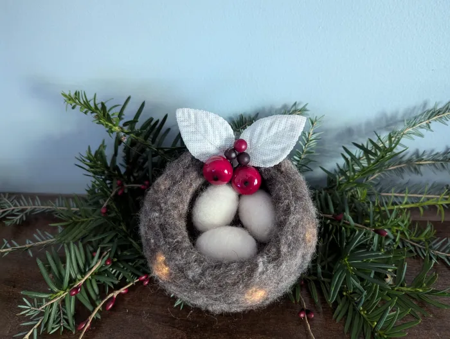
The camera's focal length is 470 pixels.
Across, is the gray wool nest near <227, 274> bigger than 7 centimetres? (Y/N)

Y

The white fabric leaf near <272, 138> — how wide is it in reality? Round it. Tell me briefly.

roughly 3 centimetres

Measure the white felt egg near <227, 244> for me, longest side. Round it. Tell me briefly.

Roughly 4 centimetres.

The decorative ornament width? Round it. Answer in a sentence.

I'd put it at 12 centimetres.

